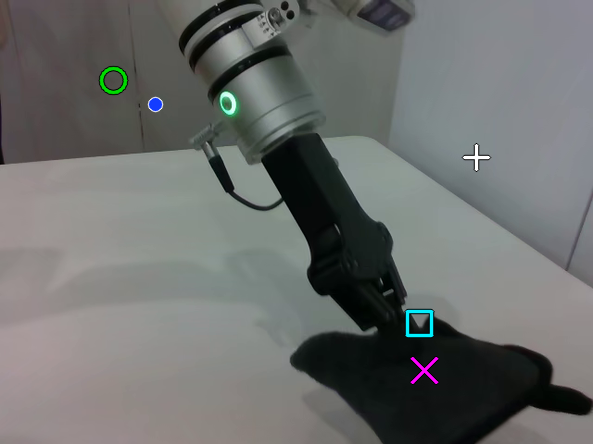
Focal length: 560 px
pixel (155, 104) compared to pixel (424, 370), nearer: pixel (424, 370)
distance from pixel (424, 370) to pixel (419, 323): 188 millimetres
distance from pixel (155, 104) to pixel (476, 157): 1381 millimetres
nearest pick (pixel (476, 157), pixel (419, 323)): pixel (419, 323)
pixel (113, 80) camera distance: 1749 millimetres
